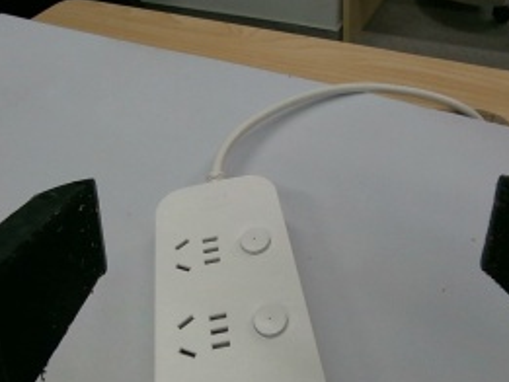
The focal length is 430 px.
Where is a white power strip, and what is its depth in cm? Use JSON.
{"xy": [238, 371], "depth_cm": 16.8}
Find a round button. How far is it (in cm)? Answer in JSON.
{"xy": [270, 318], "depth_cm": 18.0}
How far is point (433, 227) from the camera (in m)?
0.240
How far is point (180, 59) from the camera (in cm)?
41.1
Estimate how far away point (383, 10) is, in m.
1.808
